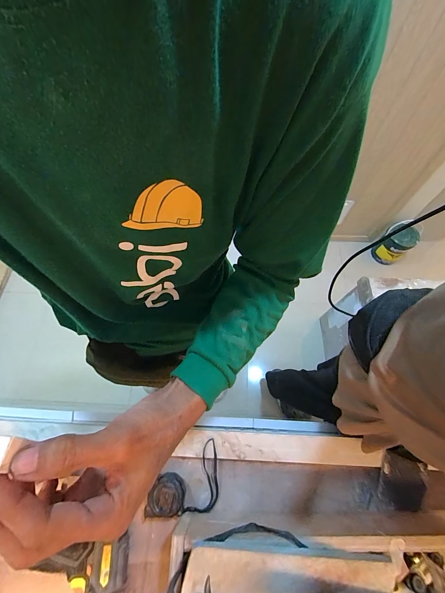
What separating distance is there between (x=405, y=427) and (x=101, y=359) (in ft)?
1.613

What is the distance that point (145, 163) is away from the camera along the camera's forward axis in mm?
165

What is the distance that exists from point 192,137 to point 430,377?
38.8 cm

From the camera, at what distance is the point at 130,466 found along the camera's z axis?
19.7 centimetres

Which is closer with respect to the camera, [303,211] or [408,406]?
[303,211]

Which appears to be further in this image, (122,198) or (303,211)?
(303,211)

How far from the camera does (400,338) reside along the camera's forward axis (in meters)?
0.414

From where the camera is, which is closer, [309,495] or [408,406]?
[408,406]

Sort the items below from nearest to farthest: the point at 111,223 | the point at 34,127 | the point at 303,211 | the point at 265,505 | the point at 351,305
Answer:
the point at 34,127
the point at 111,223
the point at 303,211
the point at 265,505
the point at 351,305

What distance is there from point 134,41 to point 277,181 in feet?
0.385

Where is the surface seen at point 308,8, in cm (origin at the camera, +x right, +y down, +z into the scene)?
(4.0, -13.5, 12.0)

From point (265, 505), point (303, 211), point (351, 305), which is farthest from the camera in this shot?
point (351, 305)

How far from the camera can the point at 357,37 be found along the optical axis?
131 mm

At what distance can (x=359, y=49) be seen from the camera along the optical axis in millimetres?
135

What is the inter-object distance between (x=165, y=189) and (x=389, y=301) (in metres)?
0.483

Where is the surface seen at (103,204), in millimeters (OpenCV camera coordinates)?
(-85, -66, 183)

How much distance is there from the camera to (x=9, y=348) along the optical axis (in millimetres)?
1471

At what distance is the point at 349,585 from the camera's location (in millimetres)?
361

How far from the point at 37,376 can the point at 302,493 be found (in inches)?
63.62

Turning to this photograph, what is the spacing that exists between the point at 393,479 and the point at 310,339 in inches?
53.90

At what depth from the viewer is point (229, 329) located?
302mm

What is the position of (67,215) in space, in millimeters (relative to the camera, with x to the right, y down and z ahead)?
(-115, -60, 190)

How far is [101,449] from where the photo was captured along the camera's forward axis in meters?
0.182
